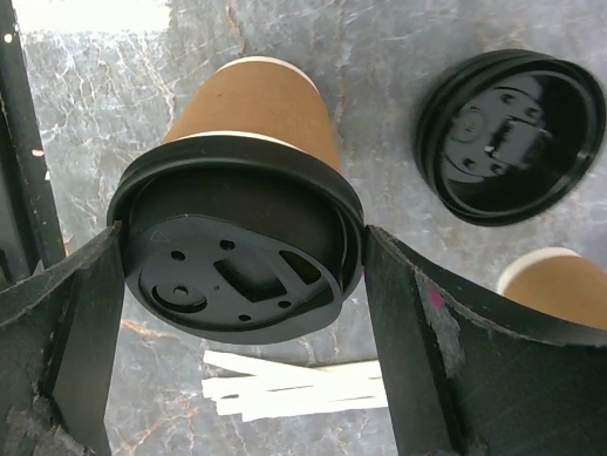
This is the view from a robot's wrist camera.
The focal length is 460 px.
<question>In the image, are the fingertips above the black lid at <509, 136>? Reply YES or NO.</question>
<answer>NO</answer>
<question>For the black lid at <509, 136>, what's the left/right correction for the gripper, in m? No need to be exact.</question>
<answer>right: 0.14 meters</answer>
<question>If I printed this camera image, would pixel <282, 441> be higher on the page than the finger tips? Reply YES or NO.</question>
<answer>NO</answer>
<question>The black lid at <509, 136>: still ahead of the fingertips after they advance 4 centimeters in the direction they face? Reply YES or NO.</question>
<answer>YES</answer>
